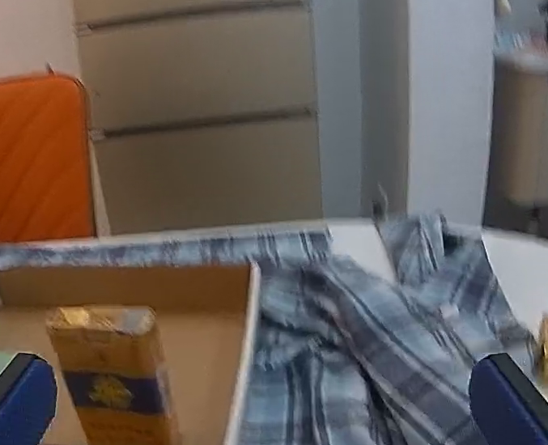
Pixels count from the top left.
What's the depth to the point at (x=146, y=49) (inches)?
approx. 39.3 inches
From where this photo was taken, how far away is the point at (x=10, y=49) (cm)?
approx. 140.7 centimeters
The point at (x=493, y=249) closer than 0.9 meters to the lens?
yes
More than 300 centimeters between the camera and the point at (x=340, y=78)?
no
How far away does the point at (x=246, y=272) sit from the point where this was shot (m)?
approx. 0.369 meters
